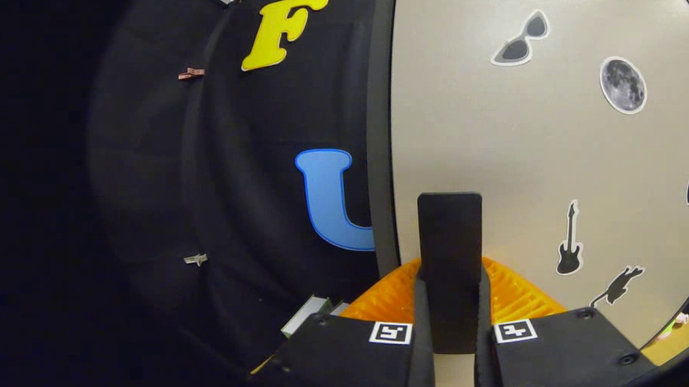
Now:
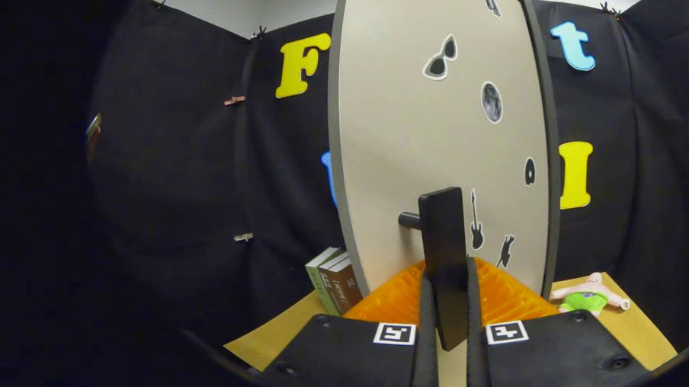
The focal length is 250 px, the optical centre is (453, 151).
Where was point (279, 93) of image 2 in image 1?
[246, 64]
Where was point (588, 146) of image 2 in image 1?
hidden
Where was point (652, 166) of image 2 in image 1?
hidden
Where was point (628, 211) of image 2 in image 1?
hidden
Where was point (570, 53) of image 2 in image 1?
hidden
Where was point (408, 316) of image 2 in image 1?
on the gripper
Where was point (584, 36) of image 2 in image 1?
hidden
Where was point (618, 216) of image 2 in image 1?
hidden
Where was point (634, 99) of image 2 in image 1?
hidden
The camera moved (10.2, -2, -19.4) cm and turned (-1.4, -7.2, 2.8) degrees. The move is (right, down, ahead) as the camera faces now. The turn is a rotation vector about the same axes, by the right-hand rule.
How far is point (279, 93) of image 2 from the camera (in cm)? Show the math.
In image 1: (246, 64)
Lens distortion: too large to triangulate
Depth: about 79.0 cm
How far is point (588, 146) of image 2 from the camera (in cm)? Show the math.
In image 1: hidden, so can't triangulate
Depth: about 82.3 cm
